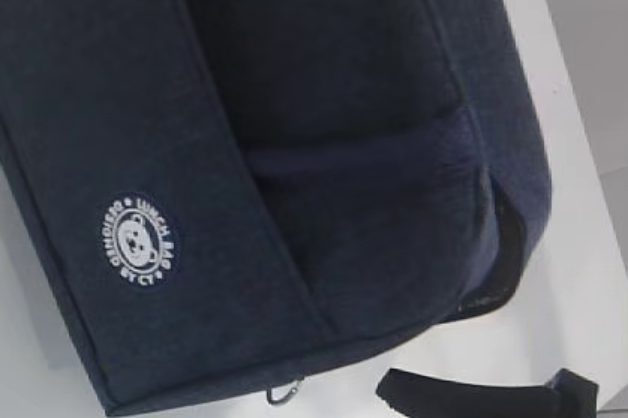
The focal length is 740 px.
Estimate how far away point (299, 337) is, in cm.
25.4
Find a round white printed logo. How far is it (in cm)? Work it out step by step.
Location: (138, 243)
Edges: (117, 200), (157, 280)
Span in pixels = sqrt((157 - 117)^2 + (280 - 200)^2) = 89 px
Physical span ≈ 3.3 cm
Distance = focal length * physical span / span in pixels = 740 * 3.3 / 89 = 27.4 cm
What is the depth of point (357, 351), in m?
0.251
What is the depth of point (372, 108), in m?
0.213
